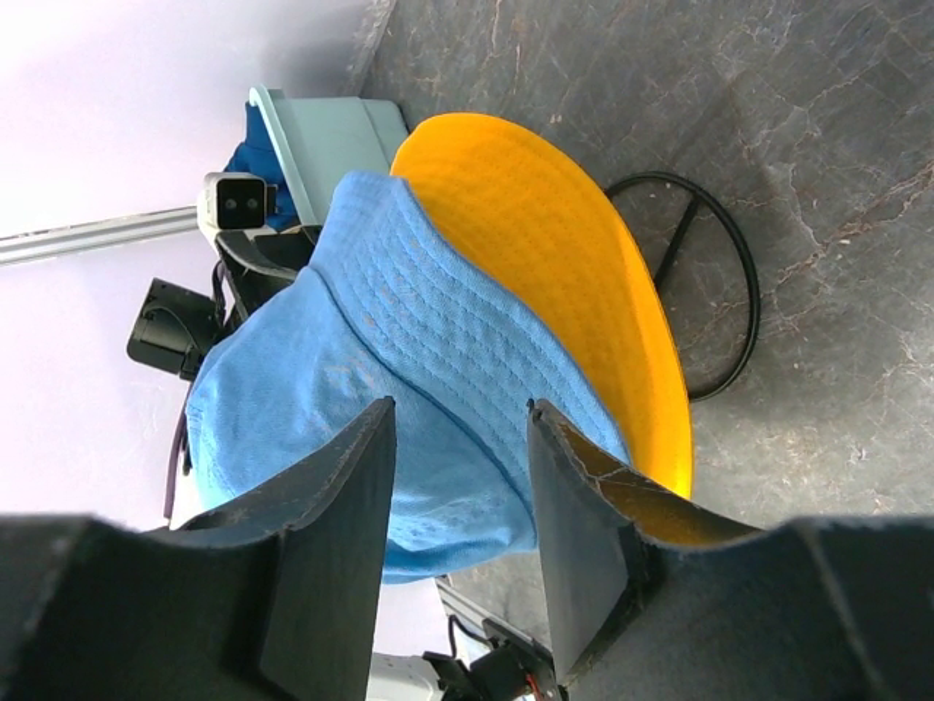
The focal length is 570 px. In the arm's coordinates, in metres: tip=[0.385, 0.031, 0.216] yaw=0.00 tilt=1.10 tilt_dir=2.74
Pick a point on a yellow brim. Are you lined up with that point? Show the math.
Yellow brim: pixel (517, 208)
Where the gripper would land, going straight down: (890, 272)
Offset right in the picture ≈ -0.097 m
Offset up in the picture ≈ 0.019 m
Picture right, in the arm's axes = (cos(yaw), sin(yaw)) = (cos(0.00), sin(0.00)) = (1.000, 0.000)
Picture up, in the arm's axes = (-sin(yaw), cos(yaw)) = (0.000, 1.000)
Move = offset right · picture right + offset up · picture up = -0.097 · (1.000, 0.000) + 0.019 · (0.000, 1.000) = (-0.097, 0.019) m
Goal = tip + move = (0.385, 0.031) + (-0.097, 0.019) = (0.288, 0.050) m
Distance to move = √((-0.097)² + 0.019²) = 0.099 m
Lined up (within 0.02 m)? 0.099 ≥ 0.02, so no
